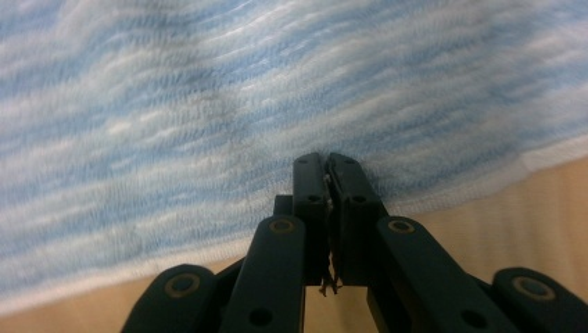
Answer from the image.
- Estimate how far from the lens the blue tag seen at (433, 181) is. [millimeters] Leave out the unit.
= Not in the image.
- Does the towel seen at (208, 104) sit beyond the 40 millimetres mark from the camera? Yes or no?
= Yes.
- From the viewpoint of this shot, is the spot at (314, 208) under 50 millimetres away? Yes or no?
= No.
